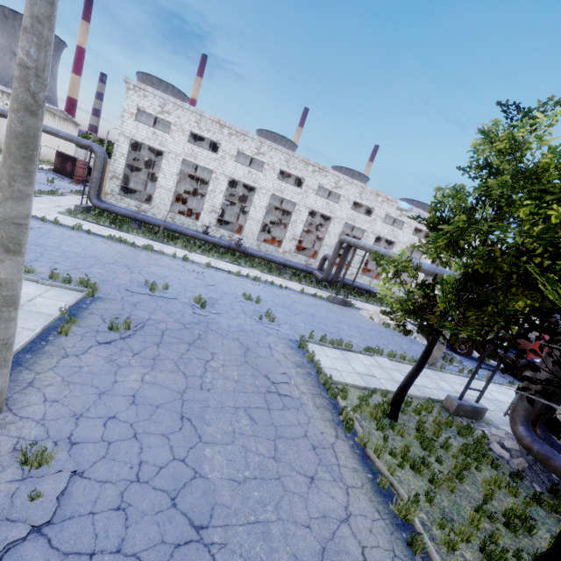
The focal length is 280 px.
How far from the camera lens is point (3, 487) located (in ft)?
13.5

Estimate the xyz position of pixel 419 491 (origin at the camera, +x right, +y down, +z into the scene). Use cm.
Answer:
(342, 519, 690)

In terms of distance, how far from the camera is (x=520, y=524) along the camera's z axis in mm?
7020

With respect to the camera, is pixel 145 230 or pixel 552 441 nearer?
pixel 552 441

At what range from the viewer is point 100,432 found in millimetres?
5473

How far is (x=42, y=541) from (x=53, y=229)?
1698 centimetres

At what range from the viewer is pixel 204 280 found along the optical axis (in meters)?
16.8

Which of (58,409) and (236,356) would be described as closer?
(58,409)

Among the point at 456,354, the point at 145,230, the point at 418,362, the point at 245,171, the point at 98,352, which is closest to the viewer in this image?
the point at 98,352

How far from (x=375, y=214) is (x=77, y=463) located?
3297cm

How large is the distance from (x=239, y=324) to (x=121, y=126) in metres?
22.8

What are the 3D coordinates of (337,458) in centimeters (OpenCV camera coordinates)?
(143, 443, 701)

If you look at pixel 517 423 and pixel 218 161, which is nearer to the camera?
pixel 517 423

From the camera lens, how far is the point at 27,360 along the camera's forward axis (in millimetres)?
6512

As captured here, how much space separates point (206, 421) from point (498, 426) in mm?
12483

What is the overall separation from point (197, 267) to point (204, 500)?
15.2m

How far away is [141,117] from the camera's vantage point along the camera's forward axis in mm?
28875

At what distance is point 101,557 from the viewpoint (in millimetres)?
3795

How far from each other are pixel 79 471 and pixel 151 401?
6.49 ft

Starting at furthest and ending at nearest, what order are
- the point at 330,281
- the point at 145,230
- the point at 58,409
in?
1. the point at 330,281
2. the point at 145,230
3. the point at 58,409

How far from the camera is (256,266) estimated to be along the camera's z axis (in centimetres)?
2512

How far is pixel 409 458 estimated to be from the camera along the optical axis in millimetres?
7629

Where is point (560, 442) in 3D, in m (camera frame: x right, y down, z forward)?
(9.88, 5.70, 9.89)
